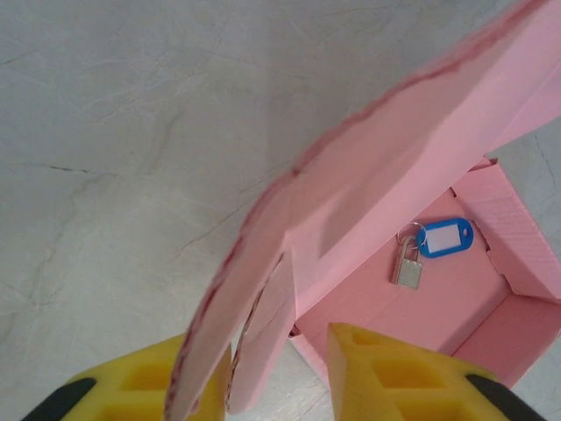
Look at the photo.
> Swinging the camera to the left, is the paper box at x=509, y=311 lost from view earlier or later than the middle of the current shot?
Earlier
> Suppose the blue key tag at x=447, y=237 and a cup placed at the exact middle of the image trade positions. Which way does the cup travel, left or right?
Right
